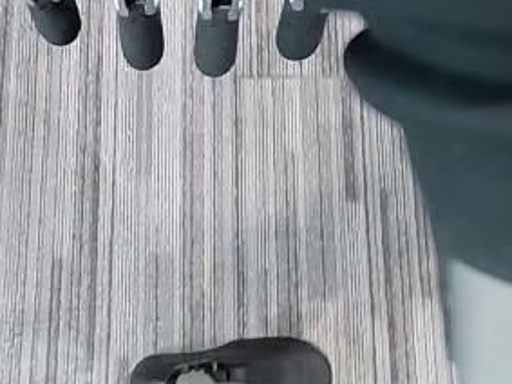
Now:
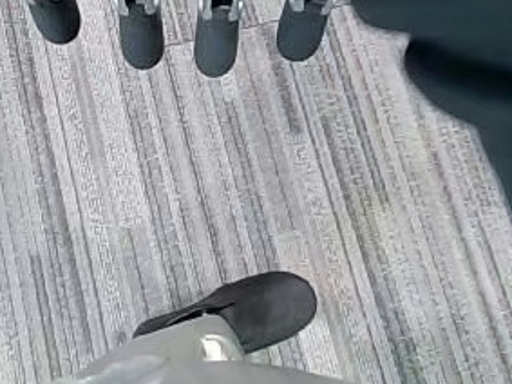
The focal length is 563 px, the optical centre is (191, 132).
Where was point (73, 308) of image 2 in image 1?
[82, 322]
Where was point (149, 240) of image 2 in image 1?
[174, 271]
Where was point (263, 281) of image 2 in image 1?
[281, 346]
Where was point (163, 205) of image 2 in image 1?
[197, 240]
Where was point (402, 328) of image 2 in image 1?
out of view
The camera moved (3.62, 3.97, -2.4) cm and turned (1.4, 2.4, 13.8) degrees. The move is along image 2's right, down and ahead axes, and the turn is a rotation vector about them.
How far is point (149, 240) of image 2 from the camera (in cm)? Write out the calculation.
Same point in image 1: (174, 271)
Lens distortion: small
Without the rotation = (174, 271) rotated by (-1.4, -2.4, -13.8) degrees = (186, 289)
Parallax in y = 289 - 240 = 49 px
Pixels from centre = 289 - 132 = 157 px
Depth = (focal length · move down - pixels from centre · move ahead) / parallax = (563 · 3.97 - 157 · (-2.4)) / 49 = (2235.11 - (-376.8)) / 49 = 2611.91 / 49 = 53.3 cm
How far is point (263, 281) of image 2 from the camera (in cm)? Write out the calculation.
Same point in image 1: (281, 346)
Lens distortion: small
Without the rotation = (281, 346) rotated by (-1.4, -2.4, -13.8) degrees = (308, 335)
Parallax in y = 335 - 281 = 54 px
Pixels from centre = 335 - 132 = 203 px
Depth = (focal length · move down - pixels from centre · move ahead) / parallax = (563 · 3.97 - 203 · (-2.4)) / 54 = (2235.11 - (-487.2)) / 54 = 2722.31 / 54 = 50.4 cm
